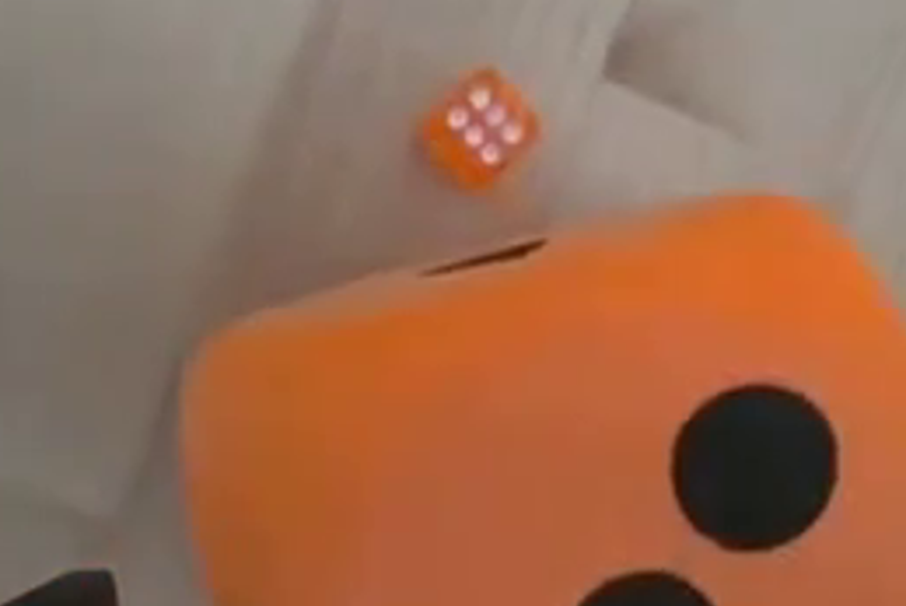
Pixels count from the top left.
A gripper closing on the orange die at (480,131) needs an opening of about 0.016 m.
